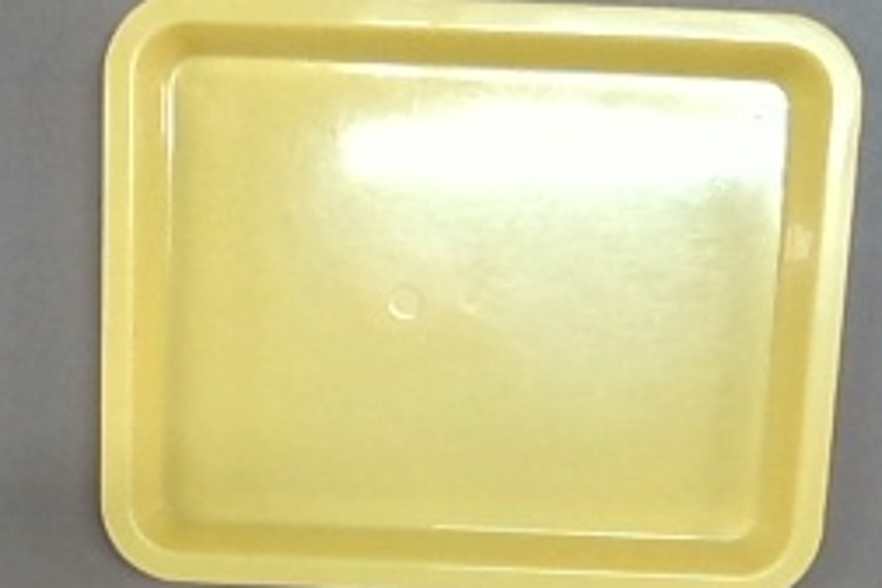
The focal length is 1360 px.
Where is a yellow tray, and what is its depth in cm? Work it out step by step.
Position in the image: (477, 281)
Opposite edges: (108, 282), (842, 313)
Apparent size = √((842 − 108)² + (313 − 282)²) = 735 px
Actual size ≈ 33.2 cm
Depth = focal length × actual size / apparent size = 1360 × 33.2 / 735 = 61.4 cm
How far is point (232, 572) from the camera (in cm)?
63.1
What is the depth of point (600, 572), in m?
0.631
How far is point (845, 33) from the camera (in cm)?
61.2
